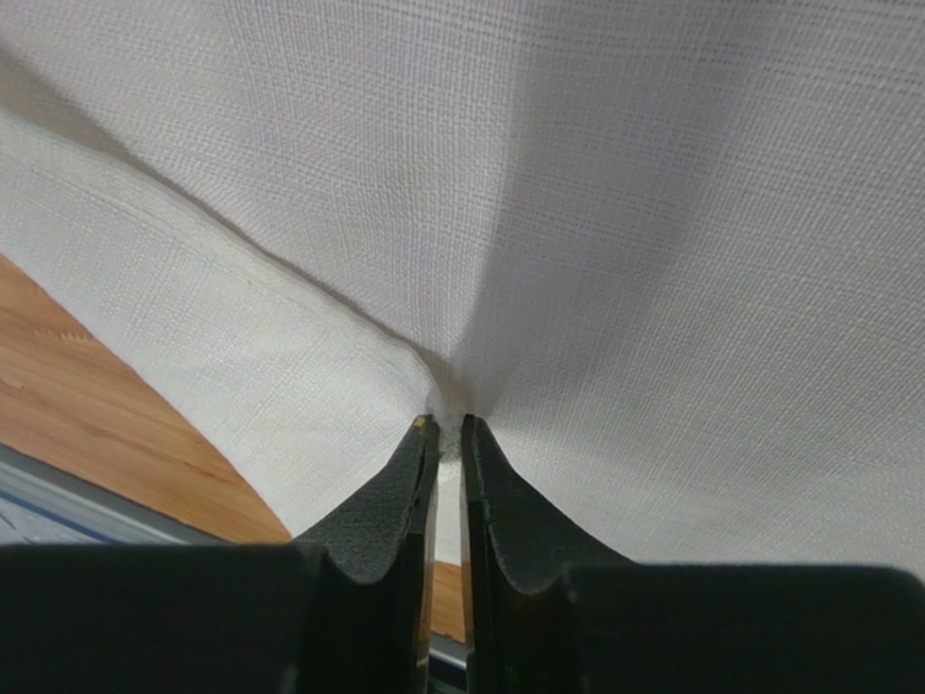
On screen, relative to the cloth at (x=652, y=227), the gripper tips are lower.
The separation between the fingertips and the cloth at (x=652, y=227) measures 7 cm.
